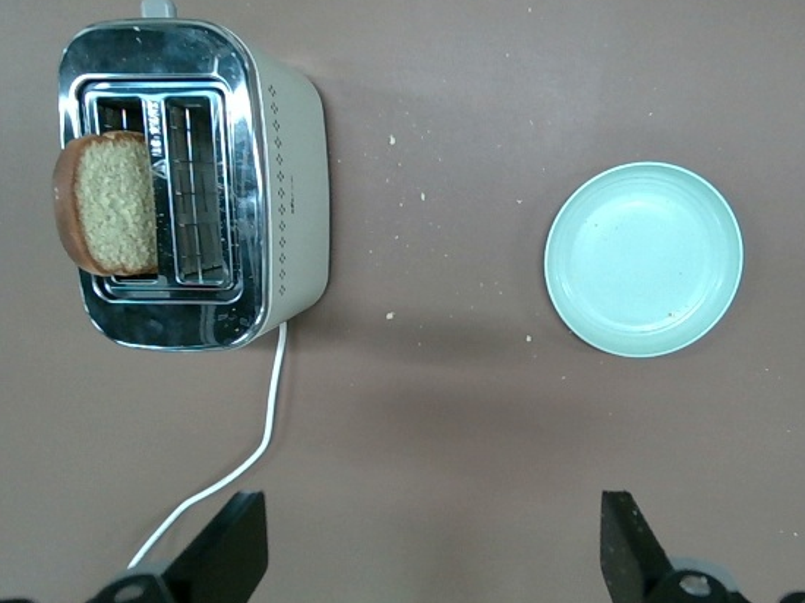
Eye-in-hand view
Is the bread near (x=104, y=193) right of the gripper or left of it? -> Left
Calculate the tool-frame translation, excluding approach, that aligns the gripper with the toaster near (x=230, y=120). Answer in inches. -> 6.5 in left / 6.4 in up
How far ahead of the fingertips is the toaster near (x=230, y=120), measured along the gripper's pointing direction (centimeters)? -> 26.0 cm
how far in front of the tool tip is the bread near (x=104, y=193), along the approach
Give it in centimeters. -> 24.7 cm
